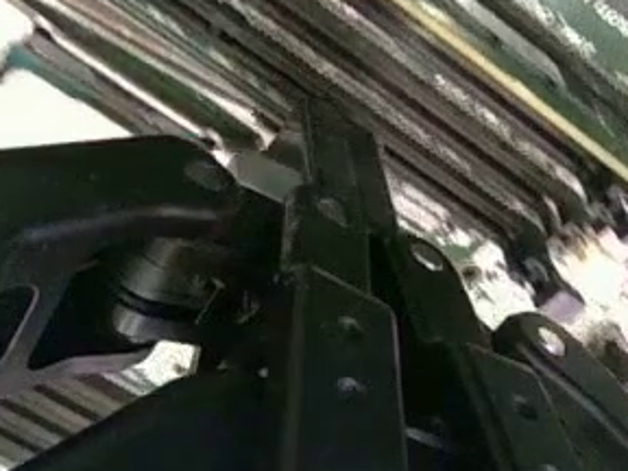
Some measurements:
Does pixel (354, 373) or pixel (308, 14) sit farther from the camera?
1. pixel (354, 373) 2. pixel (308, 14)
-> 2. pixel (308, 14)
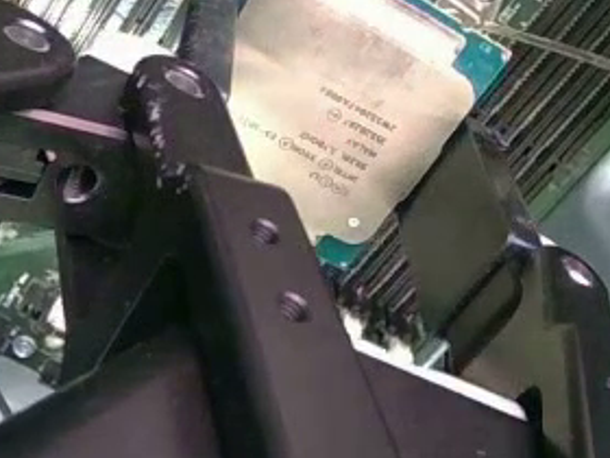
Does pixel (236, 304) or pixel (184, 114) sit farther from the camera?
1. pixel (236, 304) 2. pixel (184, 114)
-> 2. pixel (184, 114)
